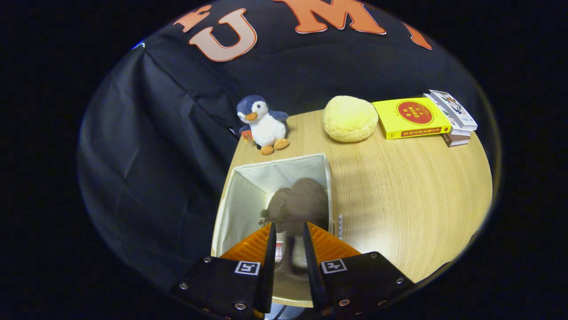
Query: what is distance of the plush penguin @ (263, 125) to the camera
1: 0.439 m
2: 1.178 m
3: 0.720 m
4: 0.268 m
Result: 1
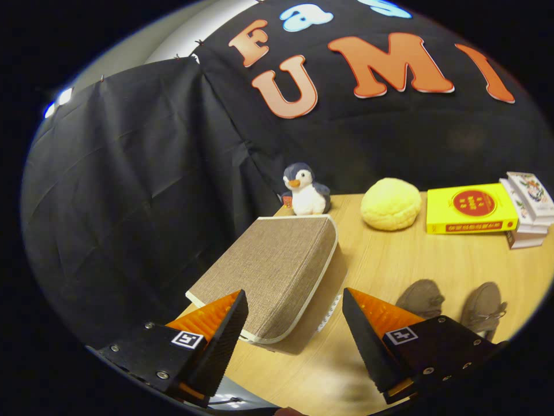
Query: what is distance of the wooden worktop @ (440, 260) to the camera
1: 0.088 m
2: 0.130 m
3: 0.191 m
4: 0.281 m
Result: 4
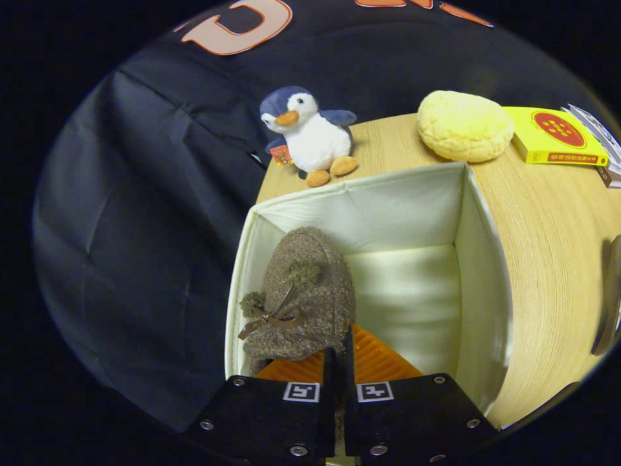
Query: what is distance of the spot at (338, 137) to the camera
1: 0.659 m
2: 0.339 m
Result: 2
